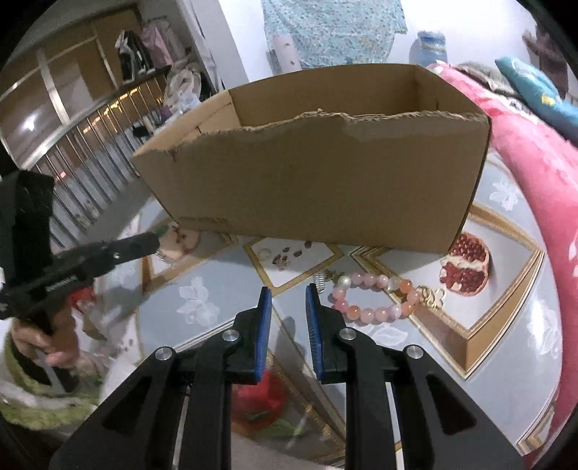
Comparing pixel [368, 58] with pixel [179, 161], the nearer to the camera is pixel [179, 161].
The additional distance from the camera to pixel [170, 64], beyond pixel [244, 370], is 153.4 centimetres.
The depth of pixel [263, 52] is 160.0 centimetres.
Of pixel [212, 403] and pixel [474, 231], the more distant from the viewpoint is pixel [474, 231].
The distance separating pixel [368, 58] and pixel [474, 231] is roughly 222.0 centimetres.
